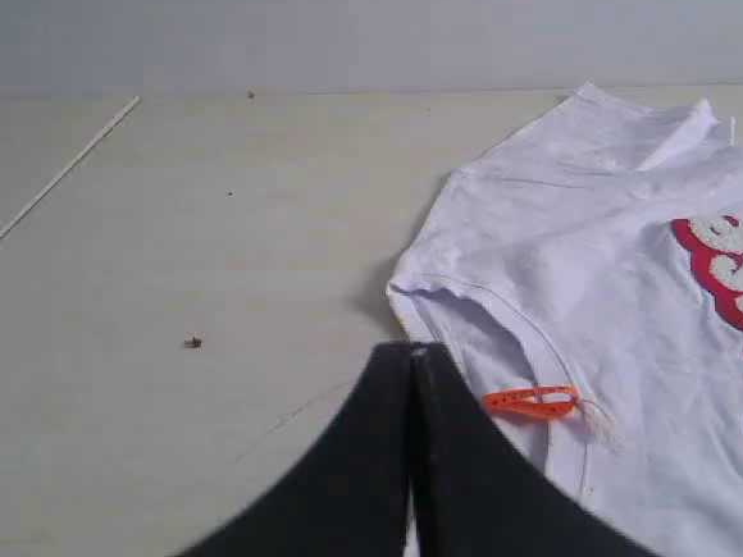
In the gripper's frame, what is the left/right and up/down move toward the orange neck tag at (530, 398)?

Right 0.061 meters, down 0.128 meters.

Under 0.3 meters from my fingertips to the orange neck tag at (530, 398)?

Yes.

